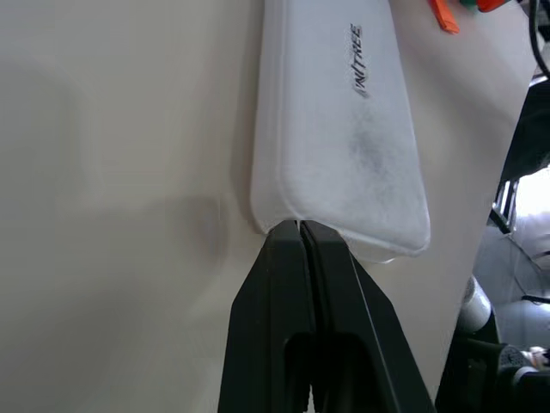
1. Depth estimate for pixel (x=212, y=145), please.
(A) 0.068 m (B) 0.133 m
(B) 0.133 m
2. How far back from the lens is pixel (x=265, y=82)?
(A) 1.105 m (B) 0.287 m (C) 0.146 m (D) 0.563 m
(C) 0.146 m
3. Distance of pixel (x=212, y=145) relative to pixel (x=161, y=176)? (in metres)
0.024 m
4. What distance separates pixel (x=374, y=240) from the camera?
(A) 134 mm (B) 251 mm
(A) 134 mm
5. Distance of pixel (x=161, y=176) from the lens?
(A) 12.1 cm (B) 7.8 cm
(A) 12.1 cm
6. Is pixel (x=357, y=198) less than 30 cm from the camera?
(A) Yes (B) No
(A) Yes
